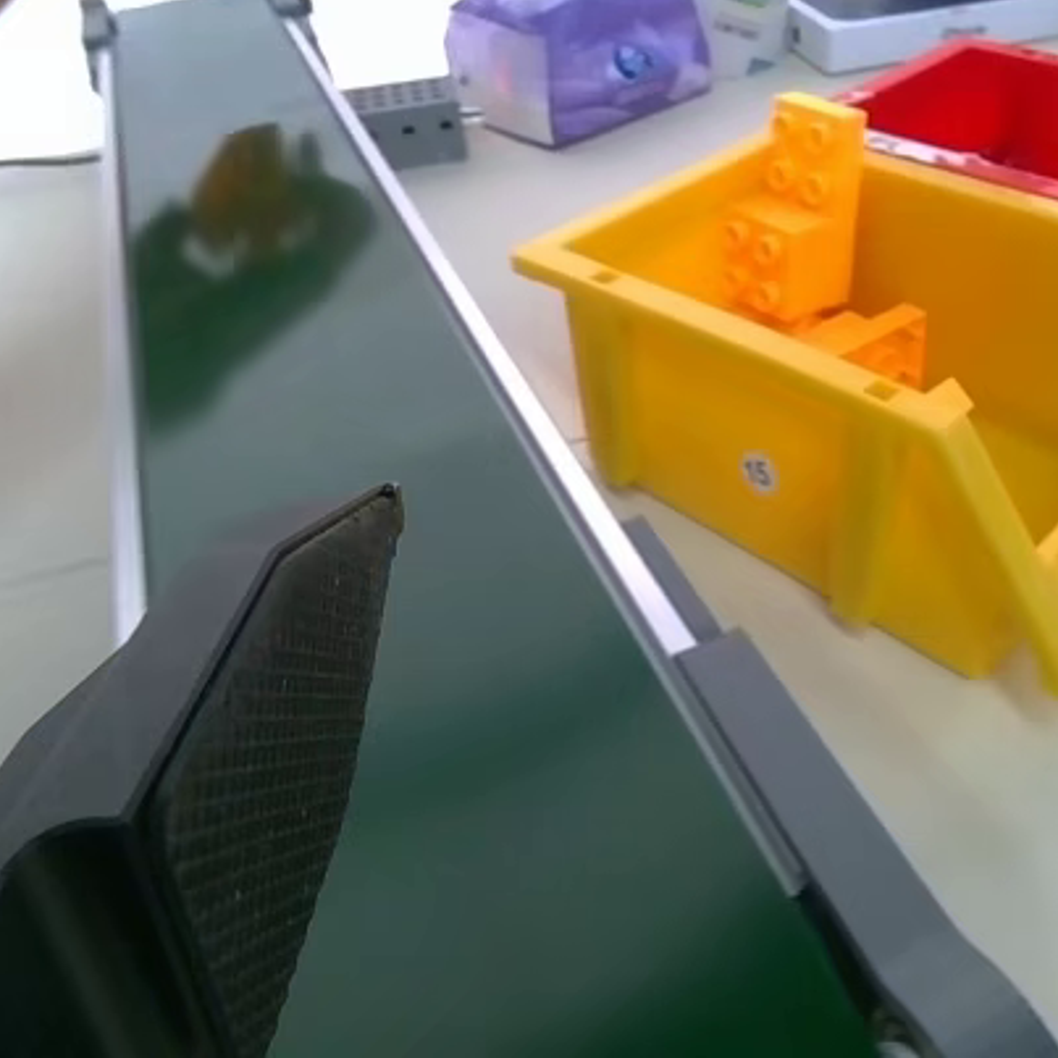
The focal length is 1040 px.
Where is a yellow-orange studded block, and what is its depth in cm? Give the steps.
Position in the image: (791, 232)
Edges: (736, 203), (853, 216)
Size in the image = sqrt((853 - 736)^2 + (216 - 203)^2) = 118 px
True size ≈ 3.8 cm
Depth = focal length * true size / size in the image = 1040 * 3.8 / 118 = 33.5 cm
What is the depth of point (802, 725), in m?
0.161
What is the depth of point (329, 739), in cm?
8.4
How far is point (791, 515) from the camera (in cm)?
27.4
